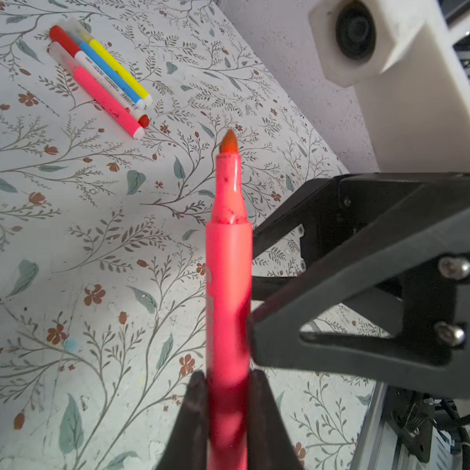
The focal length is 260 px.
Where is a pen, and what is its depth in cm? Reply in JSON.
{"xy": [83, 77], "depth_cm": 30.3}
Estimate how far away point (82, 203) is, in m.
0.249
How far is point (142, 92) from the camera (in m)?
0.337
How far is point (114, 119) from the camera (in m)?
0.312
